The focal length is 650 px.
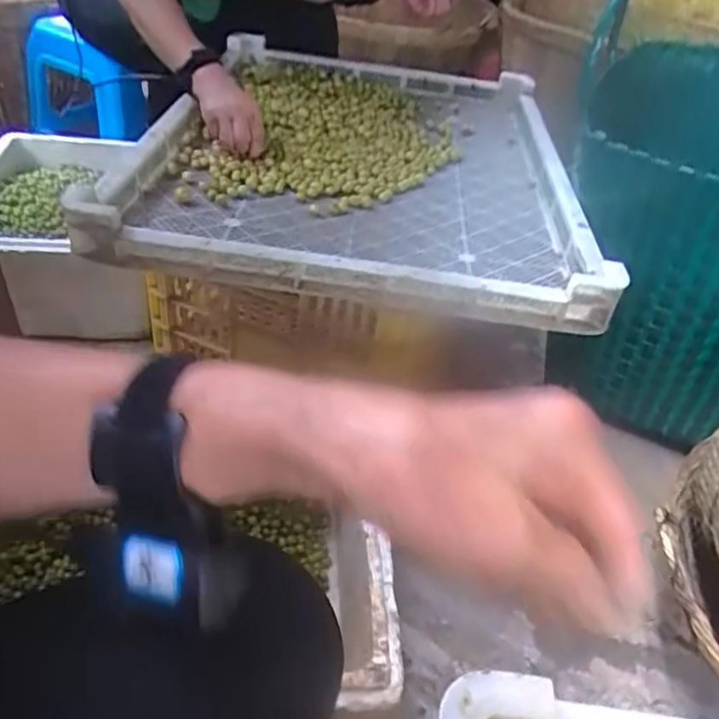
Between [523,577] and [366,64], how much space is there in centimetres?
126.4

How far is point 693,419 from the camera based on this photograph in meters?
0.99

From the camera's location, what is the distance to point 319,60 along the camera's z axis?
1.30 meters

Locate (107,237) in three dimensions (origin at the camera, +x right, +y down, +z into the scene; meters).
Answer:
(-0.272, -0.132, 0.705)

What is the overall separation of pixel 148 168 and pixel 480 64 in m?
1.14

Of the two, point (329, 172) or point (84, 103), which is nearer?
point (329, 172)

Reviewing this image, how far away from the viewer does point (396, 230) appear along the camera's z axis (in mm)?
863

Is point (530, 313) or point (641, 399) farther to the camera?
point (641, 399)

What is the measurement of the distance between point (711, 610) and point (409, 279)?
1.764 feet

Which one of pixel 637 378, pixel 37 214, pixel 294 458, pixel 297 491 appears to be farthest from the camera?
pixel 37 214

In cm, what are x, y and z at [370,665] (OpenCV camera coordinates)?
(0.9, 24.8, 52.9)

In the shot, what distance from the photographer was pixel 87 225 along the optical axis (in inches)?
27.09

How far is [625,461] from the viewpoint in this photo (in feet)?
3.56

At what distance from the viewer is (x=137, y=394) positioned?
23.7 cm

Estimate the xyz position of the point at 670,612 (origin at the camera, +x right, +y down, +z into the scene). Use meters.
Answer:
(0.389, 0.315, 0.815)

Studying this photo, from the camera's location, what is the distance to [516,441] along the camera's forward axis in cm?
22.1

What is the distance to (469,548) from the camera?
0.731ft

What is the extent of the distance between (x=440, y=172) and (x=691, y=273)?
0.41 metres

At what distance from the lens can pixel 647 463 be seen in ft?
3.51

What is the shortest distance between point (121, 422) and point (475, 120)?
115.6 centimetres

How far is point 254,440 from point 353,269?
0.49 meters

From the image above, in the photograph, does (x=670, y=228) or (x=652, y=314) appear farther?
(x=652, y=314)

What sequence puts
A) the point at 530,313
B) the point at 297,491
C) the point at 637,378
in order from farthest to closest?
the point at 637,378, the point at 530,313, the point at 297,491
